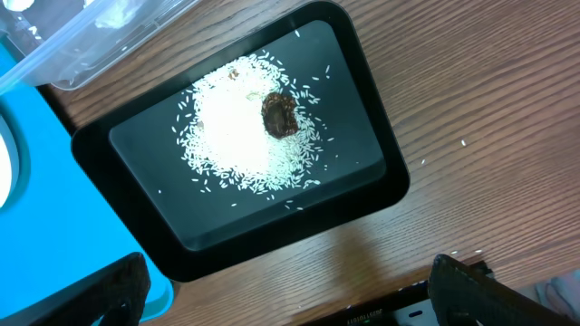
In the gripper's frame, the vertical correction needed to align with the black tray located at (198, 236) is 5.9 inches down.
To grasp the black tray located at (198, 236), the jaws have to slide left.
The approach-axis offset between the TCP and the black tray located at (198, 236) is 8.0 inches.
